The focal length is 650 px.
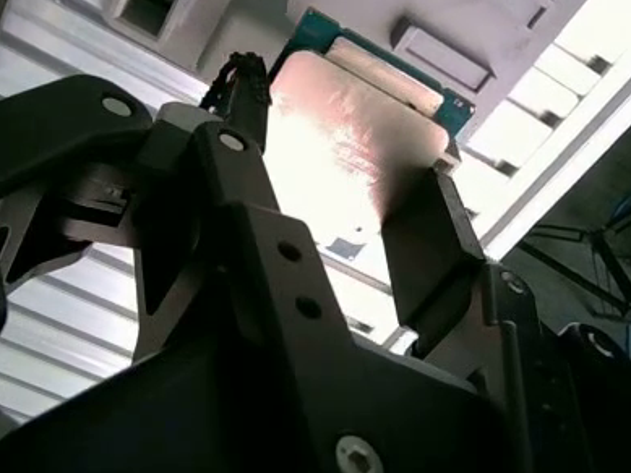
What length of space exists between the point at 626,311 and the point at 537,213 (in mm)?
824

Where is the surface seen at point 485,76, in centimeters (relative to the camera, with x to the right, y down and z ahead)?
(9.2, -8.7, 34.6)

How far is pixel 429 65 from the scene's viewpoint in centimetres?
34.0

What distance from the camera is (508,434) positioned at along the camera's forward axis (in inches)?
3.34

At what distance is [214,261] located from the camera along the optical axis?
0.092 m

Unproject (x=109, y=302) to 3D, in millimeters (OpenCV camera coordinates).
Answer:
(-150, 47, 467)

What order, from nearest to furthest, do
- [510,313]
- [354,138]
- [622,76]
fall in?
[510,313], [354,138], [622,76]

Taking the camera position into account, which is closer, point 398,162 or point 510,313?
point 510,313

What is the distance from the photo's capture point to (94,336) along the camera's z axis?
488 millimetres

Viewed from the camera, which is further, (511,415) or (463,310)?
(463,310)

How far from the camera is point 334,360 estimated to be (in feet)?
0.252

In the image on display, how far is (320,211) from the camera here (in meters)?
0.161

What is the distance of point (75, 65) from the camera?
0.359 meters

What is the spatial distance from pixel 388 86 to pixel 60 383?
18.20 inches

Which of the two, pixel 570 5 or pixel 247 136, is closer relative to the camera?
pixel 247 136

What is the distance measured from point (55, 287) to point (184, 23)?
22.6 centimetres

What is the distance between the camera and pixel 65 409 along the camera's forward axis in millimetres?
65

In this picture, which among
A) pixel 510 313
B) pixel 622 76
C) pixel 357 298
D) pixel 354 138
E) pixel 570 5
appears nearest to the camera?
pixel 510 313

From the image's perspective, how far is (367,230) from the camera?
0.166 meters

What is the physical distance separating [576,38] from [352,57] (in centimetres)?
25.9

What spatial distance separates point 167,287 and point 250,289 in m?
0.029

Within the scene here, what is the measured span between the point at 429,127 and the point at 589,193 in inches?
54.84

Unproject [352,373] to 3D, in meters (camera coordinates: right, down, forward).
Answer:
(0.004, 0.016, 0.077)
